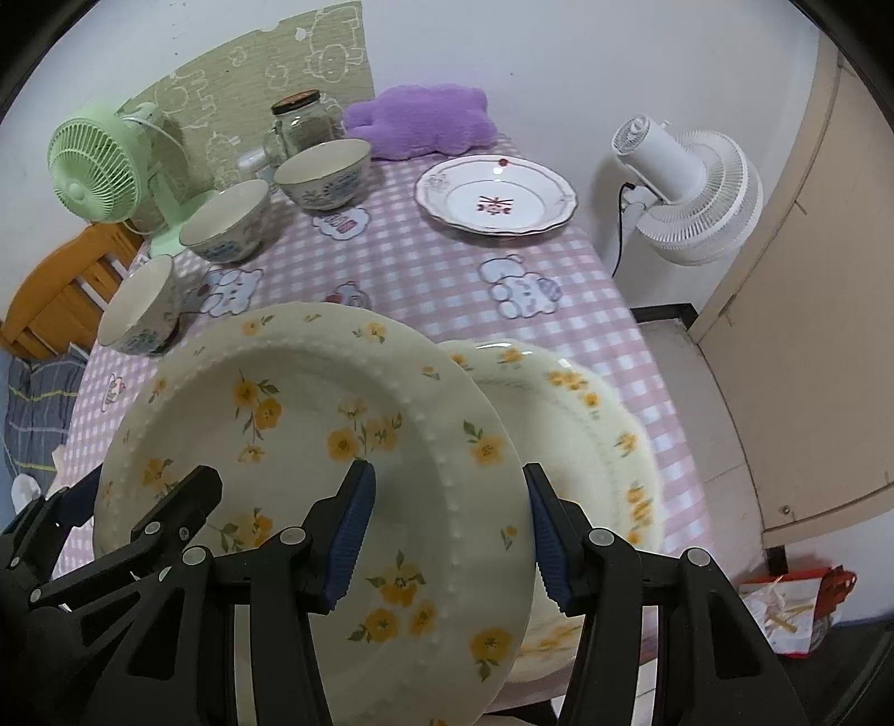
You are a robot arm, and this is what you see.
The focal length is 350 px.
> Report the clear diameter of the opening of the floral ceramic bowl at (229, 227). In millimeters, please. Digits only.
114
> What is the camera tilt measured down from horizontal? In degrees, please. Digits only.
59
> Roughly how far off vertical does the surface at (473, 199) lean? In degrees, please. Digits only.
86
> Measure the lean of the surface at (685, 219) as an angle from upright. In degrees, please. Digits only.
27
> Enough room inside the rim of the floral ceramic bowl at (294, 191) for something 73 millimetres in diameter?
Yes.
